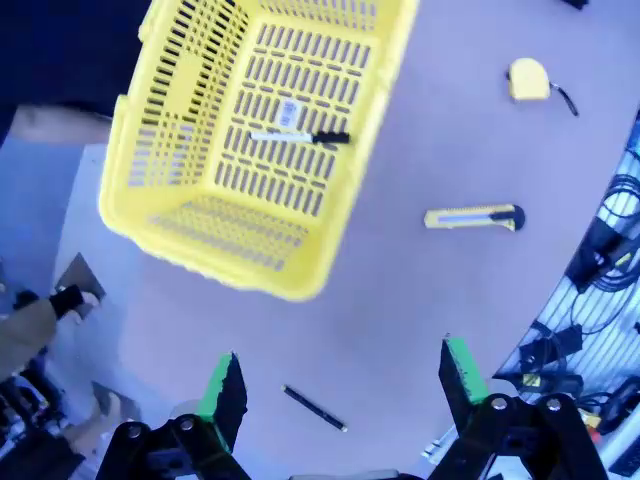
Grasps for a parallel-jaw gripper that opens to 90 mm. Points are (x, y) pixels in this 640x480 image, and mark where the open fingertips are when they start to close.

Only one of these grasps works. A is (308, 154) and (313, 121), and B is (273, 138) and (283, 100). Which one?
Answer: A

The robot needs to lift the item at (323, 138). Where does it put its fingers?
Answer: [[298, 150], [299, 124]]

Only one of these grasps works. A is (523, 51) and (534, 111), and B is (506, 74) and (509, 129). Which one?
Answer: A

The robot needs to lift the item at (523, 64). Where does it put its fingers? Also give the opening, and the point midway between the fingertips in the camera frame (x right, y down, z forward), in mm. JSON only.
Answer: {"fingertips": [[517, 57], [535, 105]], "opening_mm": 72, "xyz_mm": [290, -222, 410]}

